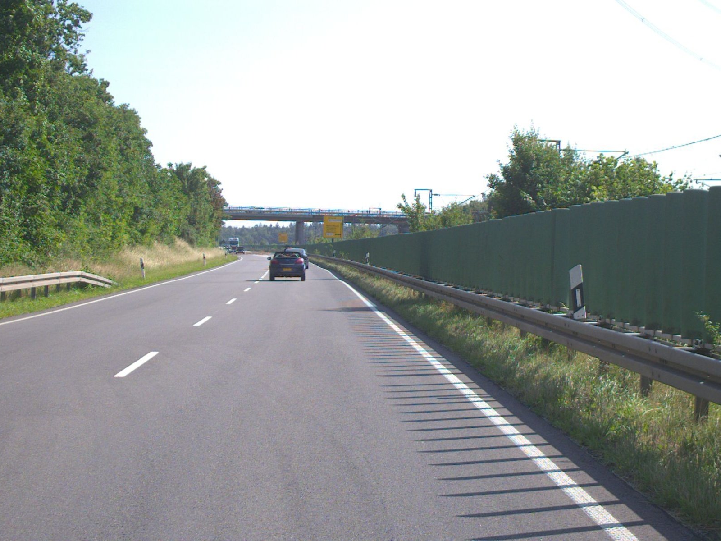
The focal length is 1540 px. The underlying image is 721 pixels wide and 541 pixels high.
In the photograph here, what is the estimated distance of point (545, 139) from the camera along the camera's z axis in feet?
130

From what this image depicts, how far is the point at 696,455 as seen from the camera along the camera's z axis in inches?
431

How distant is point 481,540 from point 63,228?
55.1 m

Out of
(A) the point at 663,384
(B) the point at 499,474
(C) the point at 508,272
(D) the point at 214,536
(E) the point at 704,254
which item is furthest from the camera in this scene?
(C) the point at 508,272

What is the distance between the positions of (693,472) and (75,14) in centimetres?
5275

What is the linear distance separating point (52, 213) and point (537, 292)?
39.6 meters

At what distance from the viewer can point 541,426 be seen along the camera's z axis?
516 inches

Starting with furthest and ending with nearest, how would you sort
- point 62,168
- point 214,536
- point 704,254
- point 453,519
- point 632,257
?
point 62,168, point 632,257, point 704,254, point 453,519, point 214,536

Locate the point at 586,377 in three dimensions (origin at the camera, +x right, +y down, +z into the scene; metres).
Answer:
(2.40, 1.13, 16.49)

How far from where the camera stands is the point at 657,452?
426 inches

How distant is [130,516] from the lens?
8.64 meters

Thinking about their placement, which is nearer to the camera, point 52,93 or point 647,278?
point 647,278

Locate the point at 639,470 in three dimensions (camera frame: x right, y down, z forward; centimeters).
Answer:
(185, 132, 1027)

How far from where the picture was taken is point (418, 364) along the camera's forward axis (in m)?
19.4

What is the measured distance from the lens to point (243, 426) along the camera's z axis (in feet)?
41.8

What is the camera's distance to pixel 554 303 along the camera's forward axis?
66.7ft

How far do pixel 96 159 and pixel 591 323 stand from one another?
46935mm

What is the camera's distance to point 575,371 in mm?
16831

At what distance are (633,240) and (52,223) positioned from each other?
45.9m

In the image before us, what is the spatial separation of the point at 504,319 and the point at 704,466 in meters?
16.4

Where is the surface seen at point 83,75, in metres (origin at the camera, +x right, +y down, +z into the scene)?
(-12.80, -8.95, 70.98)

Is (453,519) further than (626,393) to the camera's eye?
No

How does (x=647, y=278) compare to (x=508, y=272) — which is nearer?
(x=647, y=278)
